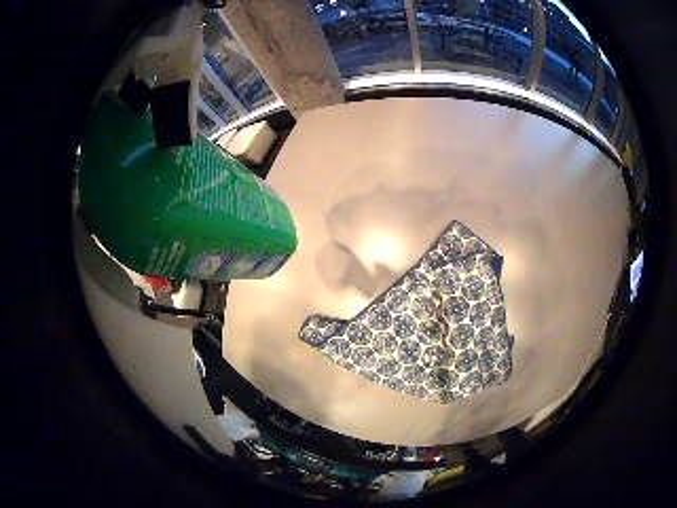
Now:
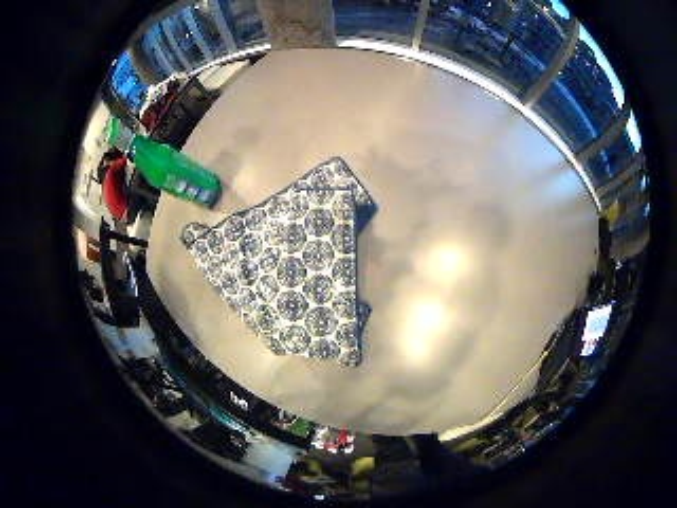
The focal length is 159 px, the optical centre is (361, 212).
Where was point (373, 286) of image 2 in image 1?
[509, 319]
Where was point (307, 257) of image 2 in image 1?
[474, 319]
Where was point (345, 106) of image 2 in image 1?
[433, 165]
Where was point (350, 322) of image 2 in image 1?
[505, 351]
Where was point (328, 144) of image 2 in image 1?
[439, 209]
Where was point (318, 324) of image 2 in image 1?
[487, 364]
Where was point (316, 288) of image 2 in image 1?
[482, 340]
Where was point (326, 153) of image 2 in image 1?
[441, 218]
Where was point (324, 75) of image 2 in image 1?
[388, 131]
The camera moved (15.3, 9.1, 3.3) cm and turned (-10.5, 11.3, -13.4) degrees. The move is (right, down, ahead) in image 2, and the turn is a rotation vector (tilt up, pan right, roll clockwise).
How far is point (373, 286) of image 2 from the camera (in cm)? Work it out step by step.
In image 1: (509, 319)
Lens distortion: too large to triangulate
Estimated depth ≈ 21.6 cm
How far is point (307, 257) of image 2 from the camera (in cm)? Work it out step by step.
In image 1: (474, 319)
Lens distortion: too large to triangulate
Estimated depth ≈ 18.8 cm
